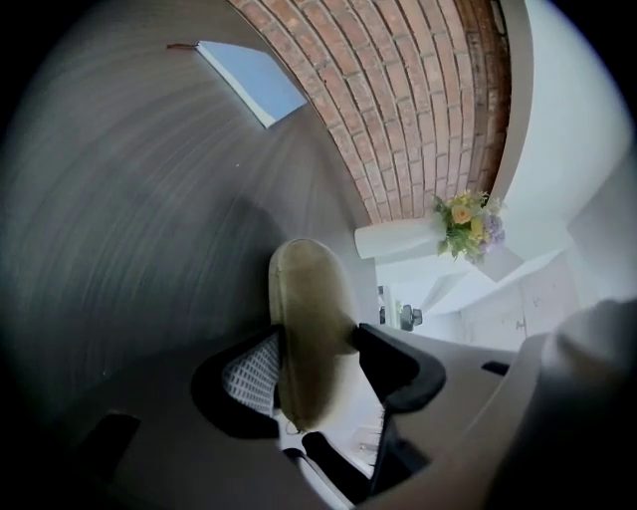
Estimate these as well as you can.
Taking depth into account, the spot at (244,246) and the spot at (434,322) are 5867 millimetres apart.
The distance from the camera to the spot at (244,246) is 107 millimetres.
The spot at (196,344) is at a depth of 63 millimetres.
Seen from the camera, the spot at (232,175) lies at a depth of 104 millimetres.
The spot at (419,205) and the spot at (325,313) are 822 millimetres apart.
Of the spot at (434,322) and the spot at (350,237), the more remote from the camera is the spot at (434,322).
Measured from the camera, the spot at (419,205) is 666 millimetres away.
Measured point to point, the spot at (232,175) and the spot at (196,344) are 121 millimetres apart.
